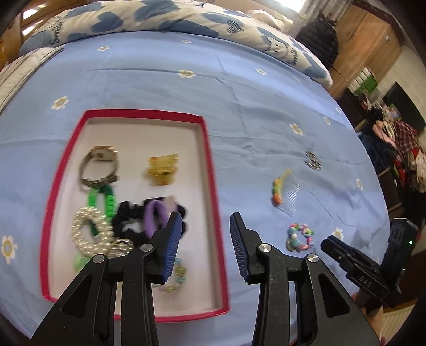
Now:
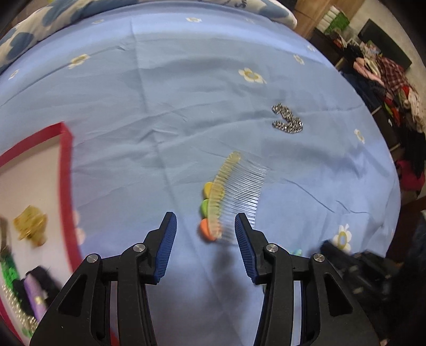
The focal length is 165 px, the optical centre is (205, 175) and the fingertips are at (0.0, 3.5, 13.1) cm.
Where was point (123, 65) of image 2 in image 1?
[226, 96]
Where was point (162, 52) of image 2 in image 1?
[248, 97]
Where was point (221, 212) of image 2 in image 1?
[282, 194]
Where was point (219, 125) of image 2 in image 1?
[280, 154]
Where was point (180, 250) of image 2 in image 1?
[264, 207]
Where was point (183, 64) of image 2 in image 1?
[261, 111]
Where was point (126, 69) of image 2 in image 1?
[229, 100]
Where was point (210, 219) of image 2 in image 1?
[279, 194]
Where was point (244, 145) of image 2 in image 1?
[291, 168]
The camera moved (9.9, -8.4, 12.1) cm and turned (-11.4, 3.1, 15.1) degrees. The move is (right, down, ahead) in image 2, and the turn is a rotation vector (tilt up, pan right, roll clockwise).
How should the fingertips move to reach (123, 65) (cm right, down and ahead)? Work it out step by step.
Match in image 1: (226, 96)
Lens distortion: too large to triangulate
Depth by eye ≈ 19.0 cm
Right of the camera ≈ -12.7 cm
Down from the camera ≈ -17.1 cm
From the fingertips = (right, down, depth) − fingertips = (-12.7, -17.1, 19.0) − (0.0, 3.5, 13.1) = (-12.7, -20.6, 5.9) cm
Between the fingers? no
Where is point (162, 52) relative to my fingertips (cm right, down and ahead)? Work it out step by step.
Match in image 1: (248, 97)
Lens distortion: too large to triangulate
Depth by eye ≈ 21.5 cm
Right of the camera ≈ -7.2 cm
Down from the camera ≈ -20.8 cm
From the fingertips = (right, down, depth) − fingertips = (-7.2, -20.8, 21.5) − (0.0, 3.5, 13.1) = (-7.2, -24.3, 8.4) cm
Between the fingers? no
